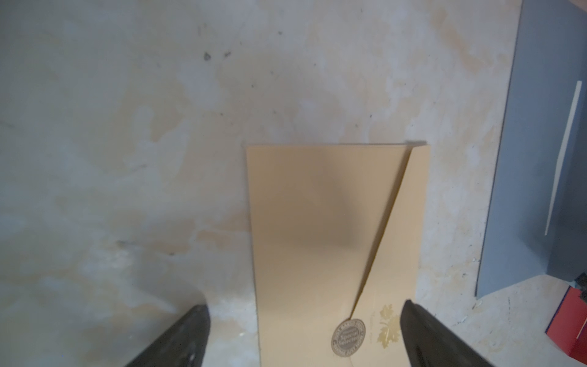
Input: Seen from the camera, to align the gripper with the gold maple leaf, should I move the gold maple leaf left or right?
1. right
2. left
Output: 2.
Input: In a left-to-right scan of the image, is the gold maple leaf met after or before the midpoint?
1. after
2. before
Output: 1.
Input: If the image were displayed upside down on a monitor, which of the round seal or the envelope would a viewer see further up the screen?
1. the round seal
2. the envelope
Output: 1.
